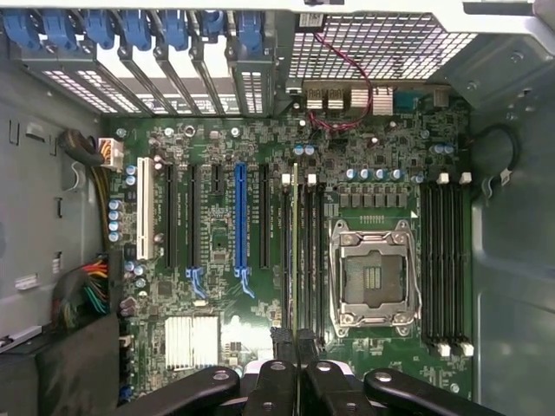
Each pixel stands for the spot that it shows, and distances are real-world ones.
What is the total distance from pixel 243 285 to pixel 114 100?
0.180 meters

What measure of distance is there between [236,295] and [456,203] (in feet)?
0.699

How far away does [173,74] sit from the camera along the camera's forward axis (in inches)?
8.54

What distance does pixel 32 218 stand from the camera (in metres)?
0.214

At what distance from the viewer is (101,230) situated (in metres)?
0.296

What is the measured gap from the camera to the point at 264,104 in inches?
10.68

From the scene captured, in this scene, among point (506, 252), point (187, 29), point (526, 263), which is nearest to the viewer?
point (187, 29)

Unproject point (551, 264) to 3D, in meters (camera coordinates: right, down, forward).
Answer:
(0.182, 0.035, 0.224)

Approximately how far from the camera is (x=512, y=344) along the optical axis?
25.9 cm

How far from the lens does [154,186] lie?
30.0 centimetres

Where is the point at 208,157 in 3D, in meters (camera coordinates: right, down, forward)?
(-0.061, -0.049, 0.303)

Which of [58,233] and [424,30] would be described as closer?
[424,30]

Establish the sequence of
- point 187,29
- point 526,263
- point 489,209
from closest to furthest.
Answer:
1. point 187,29
2. point 526,263
3. point 489,209

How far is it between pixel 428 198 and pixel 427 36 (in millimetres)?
144

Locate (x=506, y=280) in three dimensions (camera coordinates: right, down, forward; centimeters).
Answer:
(18.1, 5.4, 26.6)

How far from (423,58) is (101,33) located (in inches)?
8.03

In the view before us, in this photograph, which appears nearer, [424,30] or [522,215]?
[424,30]

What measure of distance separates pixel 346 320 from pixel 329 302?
0.069ft

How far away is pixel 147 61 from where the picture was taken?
20.0 cm

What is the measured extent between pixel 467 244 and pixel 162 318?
28.0 centimetres

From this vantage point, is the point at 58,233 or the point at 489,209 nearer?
the point at 58,233

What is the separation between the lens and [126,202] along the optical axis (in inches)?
11.76

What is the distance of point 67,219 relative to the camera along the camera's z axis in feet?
0.821
